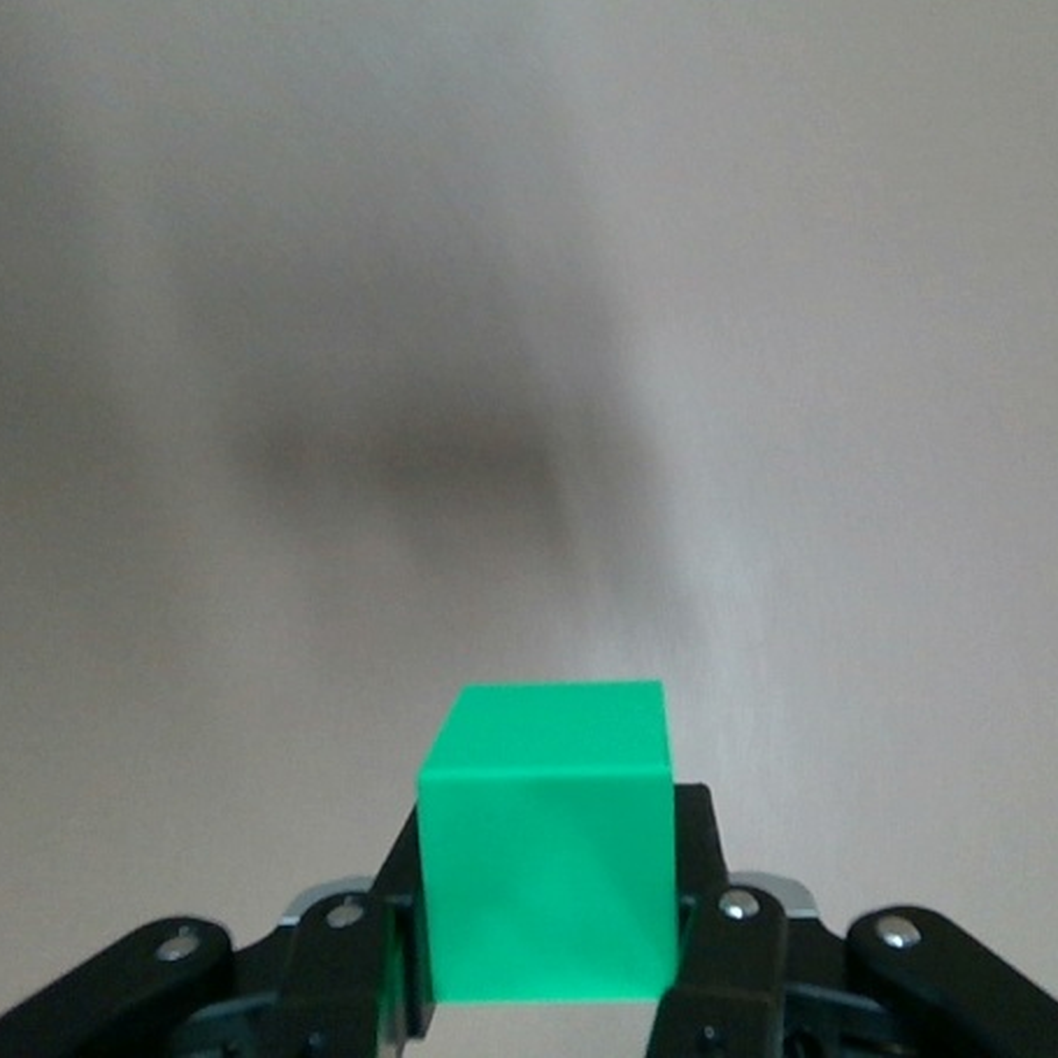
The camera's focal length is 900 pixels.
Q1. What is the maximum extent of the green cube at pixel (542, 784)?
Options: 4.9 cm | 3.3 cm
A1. 4.9 cm

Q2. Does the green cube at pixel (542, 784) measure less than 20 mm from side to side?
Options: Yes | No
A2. No

